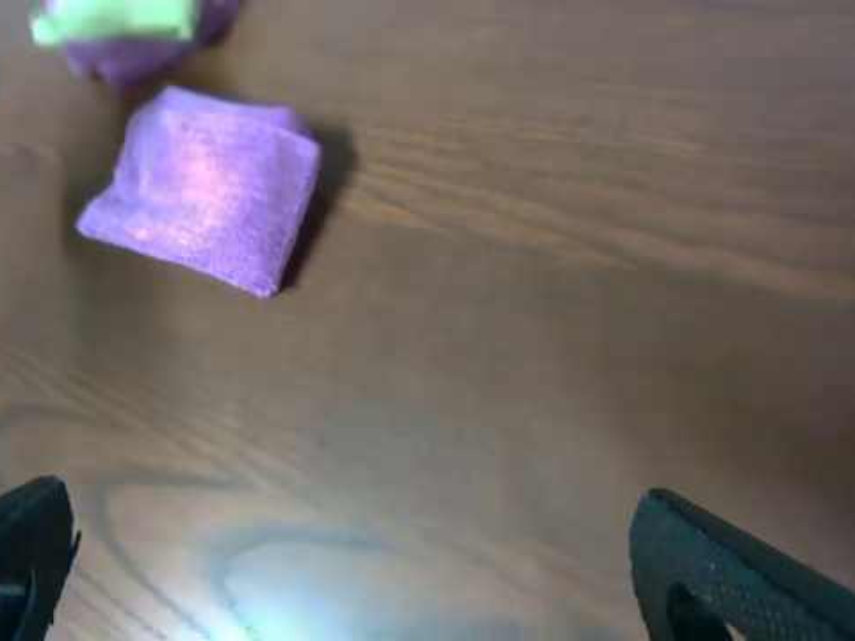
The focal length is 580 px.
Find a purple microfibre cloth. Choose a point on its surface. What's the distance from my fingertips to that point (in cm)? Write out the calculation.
Where the fingertips would meet: at (346, 529), depth ≈ 9.5 cm
Purple microfibre cloth: at (203, 202), depth ≈ 35.7 cm
Forward = object depth - fingertip depth = 35.7 - 9.5 = 26.2 cm
Right of the fingertips ≈ -8.8 cm
Down from the fingertips ≈ -10.6 cm
Total distance = √(forward² + right² + down²) = √(26.2² + (-8.8)² + (-10.6)²) = 29.6 cm
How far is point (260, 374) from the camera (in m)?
0.350
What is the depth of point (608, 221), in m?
0.325
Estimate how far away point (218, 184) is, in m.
0.354
